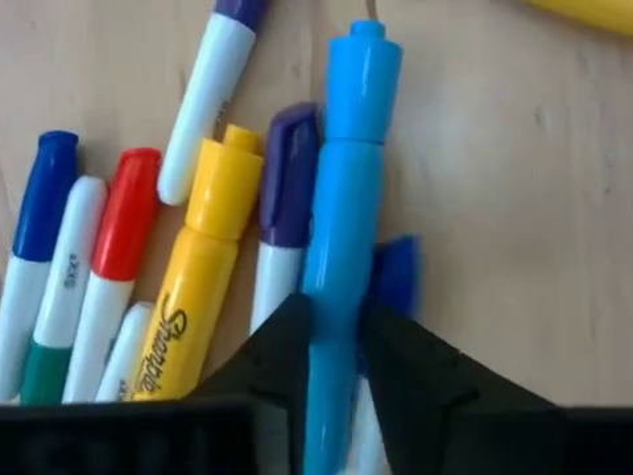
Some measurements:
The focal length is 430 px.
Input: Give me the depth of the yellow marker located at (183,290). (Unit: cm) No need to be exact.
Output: About 11 centimetres from the camera.
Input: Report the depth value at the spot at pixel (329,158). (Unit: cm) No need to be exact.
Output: 10 centimetres.
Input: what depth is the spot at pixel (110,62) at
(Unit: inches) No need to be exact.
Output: The depth is 5 inches.
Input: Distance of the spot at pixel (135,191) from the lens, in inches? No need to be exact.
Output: Roughly 4 inches from the viewpoint.
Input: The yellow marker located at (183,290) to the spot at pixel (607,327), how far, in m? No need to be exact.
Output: About 0.11 metres apart.
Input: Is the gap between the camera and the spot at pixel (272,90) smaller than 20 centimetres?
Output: Yes.
